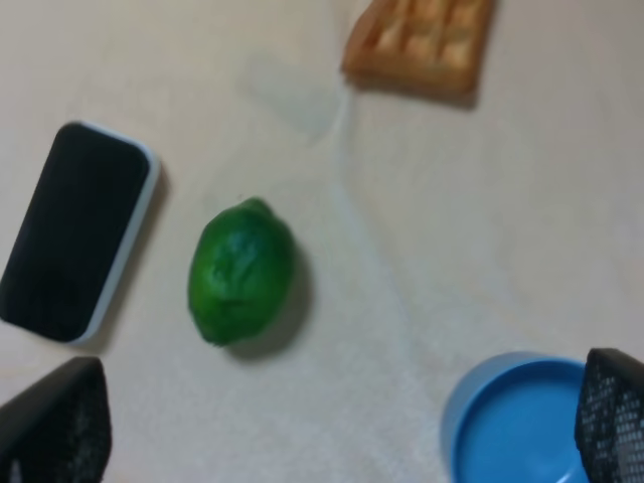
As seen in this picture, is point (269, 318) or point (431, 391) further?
point (431, 391)

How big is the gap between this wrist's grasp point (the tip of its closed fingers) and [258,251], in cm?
22.6

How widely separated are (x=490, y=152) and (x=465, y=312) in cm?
10.7

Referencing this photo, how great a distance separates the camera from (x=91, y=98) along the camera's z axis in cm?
38.7

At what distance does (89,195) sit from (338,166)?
0.504 feet

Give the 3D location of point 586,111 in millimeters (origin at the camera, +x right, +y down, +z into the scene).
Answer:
(173, -87, 410)

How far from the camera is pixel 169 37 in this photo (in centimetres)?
39.0

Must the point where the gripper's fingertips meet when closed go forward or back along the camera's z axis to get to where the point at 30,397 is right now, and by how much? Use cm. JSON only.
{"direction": "back", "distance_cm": 2.1}

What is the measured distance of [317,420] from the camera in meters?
0.399

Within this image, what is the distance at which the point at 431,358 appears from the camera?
1.325 feet

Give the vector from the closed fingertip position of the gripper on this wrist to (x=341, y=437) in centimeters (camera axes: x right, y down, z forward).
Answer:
(0.9, 9.7, 27.9)

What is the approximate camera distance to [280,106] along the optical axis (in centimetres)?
39.4

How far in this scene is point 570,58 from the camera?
16.06 inches

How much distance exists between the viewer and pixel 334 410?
39.9 cm

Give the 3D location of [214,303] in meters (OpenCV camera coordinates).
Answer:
(-0.061, 0.034, 0.341)

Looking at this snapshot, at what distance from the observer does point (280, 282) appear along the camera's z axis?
1.146 feet

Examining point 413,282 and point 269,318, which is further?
point 413,282

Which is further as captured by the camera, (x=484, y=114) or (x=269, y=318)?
(x=484, y=114)

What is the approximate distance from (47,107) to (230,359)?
195 mm

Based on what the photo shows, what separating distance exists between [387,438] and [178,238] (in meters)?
0.187

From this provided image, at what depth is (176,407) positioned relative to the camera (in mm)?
392

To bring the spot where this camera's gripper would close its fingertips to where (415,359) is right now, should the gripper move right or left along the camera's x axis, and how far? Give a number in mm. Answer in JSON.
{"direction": "right", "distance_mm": 57}

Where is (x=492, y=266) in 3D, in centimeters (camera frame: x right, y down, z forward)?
(11.1, 1.6, 40.7)

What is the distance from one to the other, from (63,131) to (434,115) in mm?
231

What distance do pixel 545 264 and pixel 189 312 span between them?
0.235m
